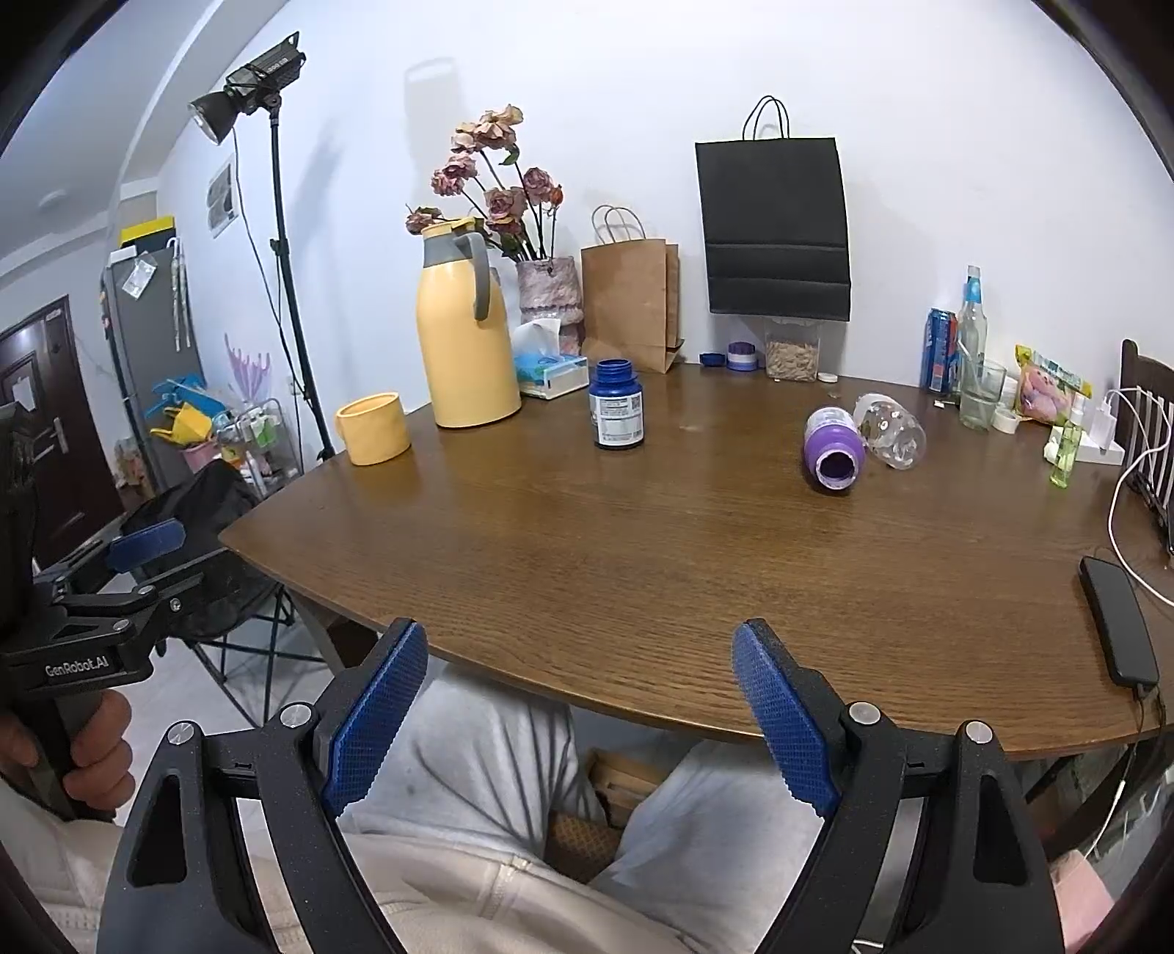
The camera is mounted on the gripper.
If the photo were cut vertically halfway between the purple bottle @ (833,445) and the blue-lidded jar, would the purple bottle @ (833,445) be on the left or right piece? Answer: Right.
Sweeping your eyes across this photo in one direction, from which side, right or left, should you start so that the blue-lidded jar is seen before the yellow cup? Answer: Right.
If the yellow cup were pushed sideways toward the image's nearest edge, would it go right or left? Answer: Left.
Is it true that the yellow cup is closer to the camera than the purple bottle @ (833,445)? Answer: No.
To crop this photo so the purple bottle @ (833,445) is cut out but the tall yellow jug stays in, which side should be trimmed: right or left? Answer: Right.
In 'the purple bottle @ (833,445) is ___ the camera than the yellow cup', which phrase, closer to or farther from, would make the sentence wrong? Answer: Farther from.
